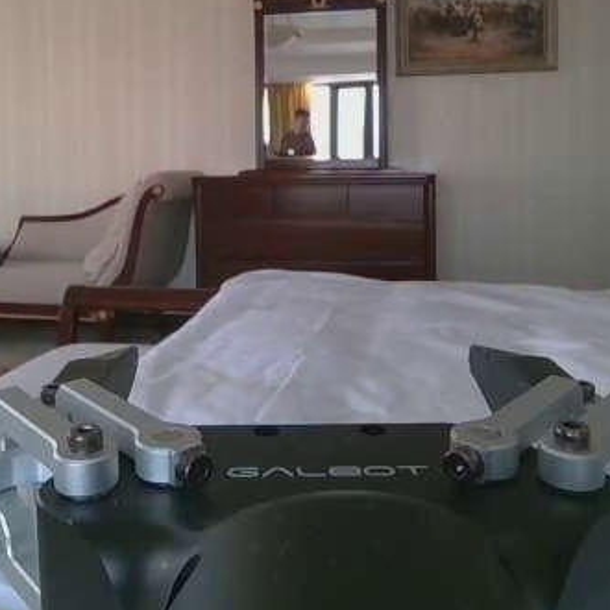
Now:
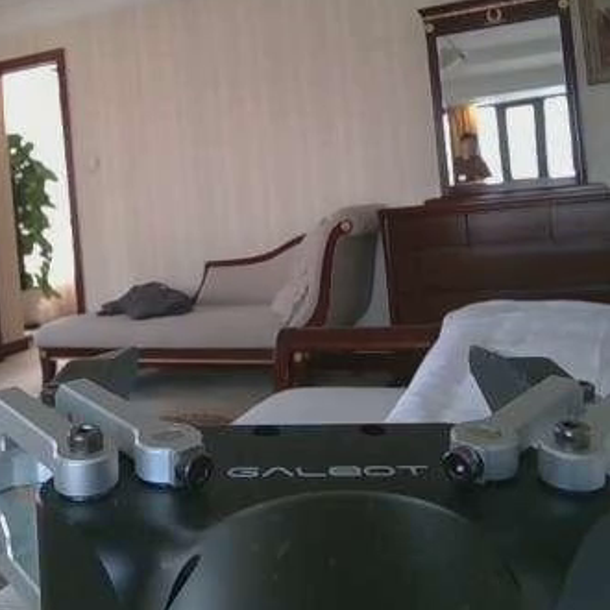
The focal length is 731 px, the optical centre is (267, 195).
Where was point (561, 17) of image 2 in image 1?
[377, 10]
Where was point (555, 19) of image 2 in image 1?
[372, 11]
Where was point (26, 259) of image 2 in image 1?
out of view
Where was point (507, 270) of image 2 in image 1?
[306, 242]
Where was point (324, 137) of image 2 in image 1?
[149, 101]
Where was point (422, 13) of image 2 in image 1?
out of view
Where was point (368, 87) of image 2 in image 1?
[196, 56]
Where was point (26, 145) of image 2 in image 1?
out of view
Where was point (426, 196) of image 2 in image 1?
[241, 167]
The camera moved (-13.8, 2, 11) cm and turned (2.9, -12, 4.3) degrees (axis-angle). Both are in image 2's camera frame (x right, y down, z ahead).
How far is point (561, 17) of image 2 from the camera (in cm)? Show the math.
In image 1: (377, 10)
Lens distortion: small
With the camera's turn undone = (377, 10) rotated by (-2.9, 12, -4.3) degrees = (525, 26)
Disparity in x = 525 - 561 = -36 px
Pixels from centre = 525 - 267 = 258 px
Depth = (focal length * move right - pixels from centre * move ahead) / disparity = (731 * (-13.8) - 258 * 11) / (-36) = (-10087.8 - 2838) / (-36) = -12925.8 / (-36) = 359.0 cm
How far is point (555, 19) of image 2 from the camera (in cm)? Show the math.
In image 1: (372, 11)
Lens distortion: small
With the camera's turn undone = (372, 11) rotated by (-2.9, 12, -4.3) degrees = (519, 28)
Disparity in x = 519 - 555 = -36 px
Pixels from centre = 519 - 267 = 252 px
Depth = (focal length * move right - pixels from centre * move ahead) / disparity = (731 * (-13.8) - 252 * 11) / (-36) = (-10087.8 - 2772) / (-36) = -12859.8 / (-36) = 357.2 cm
